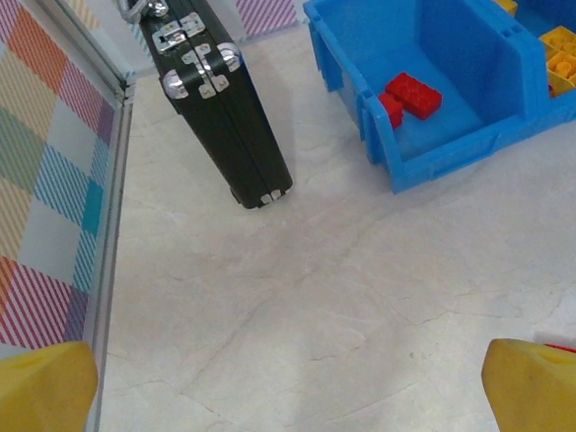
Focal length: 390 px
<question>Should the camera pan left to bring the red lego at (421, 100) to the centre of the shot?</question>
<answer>no</answer>
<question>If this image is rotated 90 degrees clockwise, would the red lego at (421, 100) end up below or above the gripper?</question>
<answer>below</answer>
